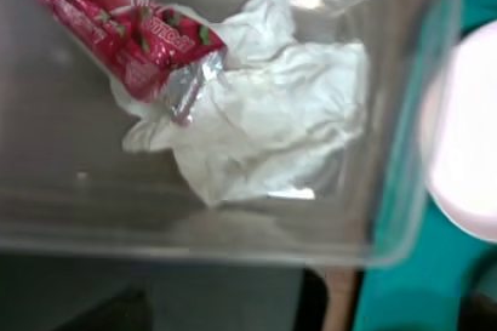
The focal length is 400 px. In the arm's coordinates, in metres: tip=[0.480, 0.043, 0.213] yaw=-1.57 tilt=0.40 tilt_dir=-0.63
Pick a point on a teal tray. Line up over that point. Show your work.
Teal tray: pixel (411, 292)
Where the gripper would land: (242, 181)
Offset right in the image ~ 0.148 m
Offset up in the image ~ -0.108 m
Image right, in the arm's axes = (cos(yaw), sin(yaw)) = (cos(-1.57), sin(-1.57)) = (0.001, -1.000)
Image up, in the arm's axes = (-sin(yaw), cos(yaw)) = (1.000, 0.001)
Move = offset right * image right + offset up * image up = 0.148 * (0.001, -1.000) + (-0.108) * (1.000, 0.001) = (-0.108, -0.148) m
Goal = tip + move = (0.480, 0.043) + (-0.108, -0.148) = (0.372, -0.105) m
Distance to move = sqrt((-0.108)**2 + (-0.148)**2) = 0.183 m
Already lined up (within 0.02 m)? 0.183 >= 0.02, so no
